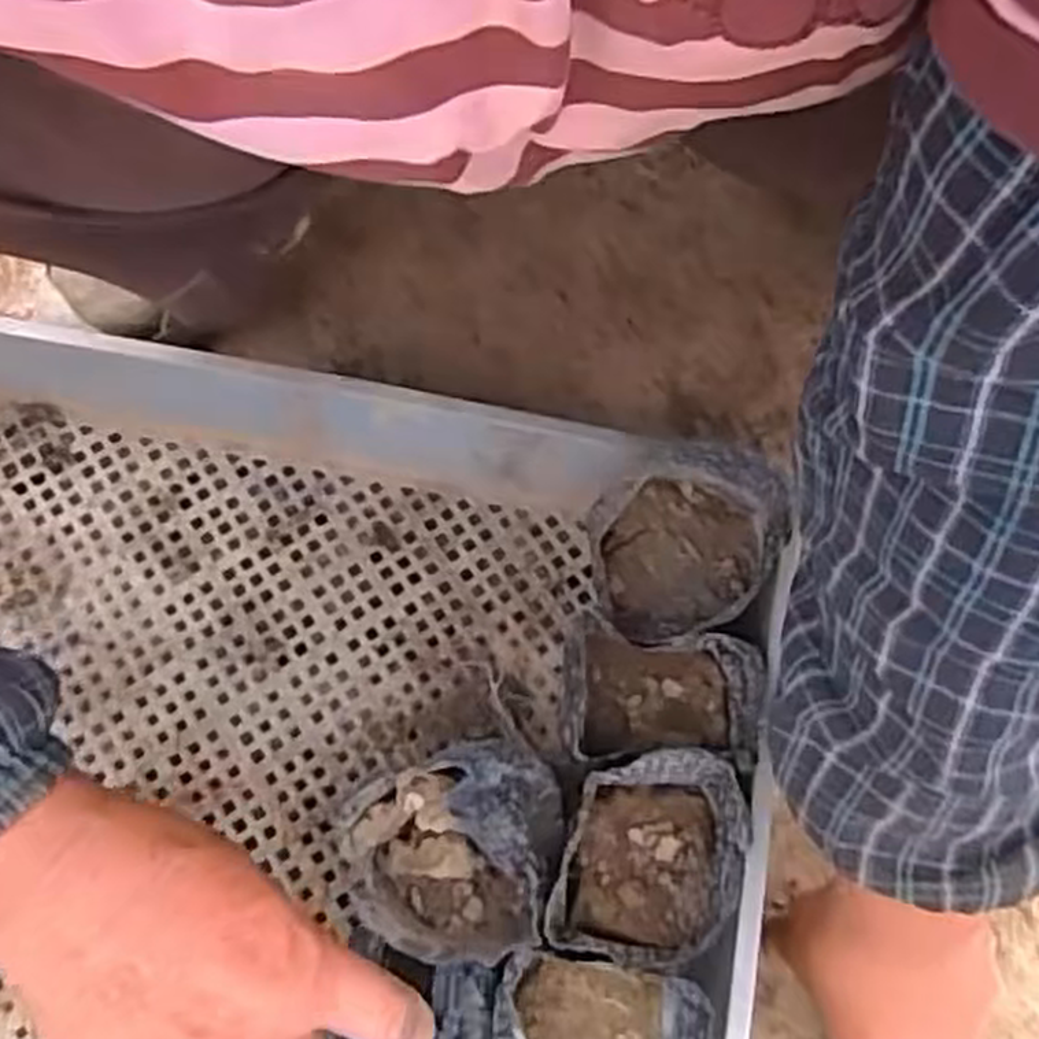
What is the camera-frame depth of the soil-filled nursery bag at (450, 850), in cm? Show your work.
Opposite edges: (337, 845), (562, 845)
True size across the view ~ 8.8 cm
Apparent size = 562 - 337 = 225 px
Focal length ~ 1090 px
Distance from the camera = focal length * true size / apparent size = 1090 * 8.8 / 225 = 42.6 cm
